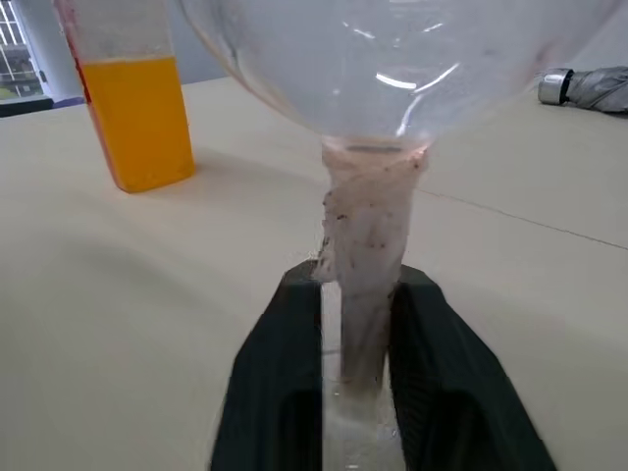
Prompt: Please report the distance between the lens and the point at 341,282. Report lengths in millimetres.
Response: It's roughly 75 millimetres from the lens.

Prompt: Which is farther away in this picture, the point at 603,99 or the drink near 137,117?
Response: That's the point at 603,99.

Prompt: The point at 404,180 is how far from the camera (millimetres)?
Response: 68 millimetres.

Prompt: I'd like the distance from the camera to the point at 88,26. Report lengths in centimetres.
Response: Somewhere near 22.8 centimetres.

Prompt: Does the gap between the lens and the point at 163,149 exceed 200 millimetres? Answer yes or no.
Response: Yes

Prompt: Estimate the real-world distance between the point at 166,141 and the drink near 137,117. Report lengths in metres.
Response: It's about 0.025 metres.

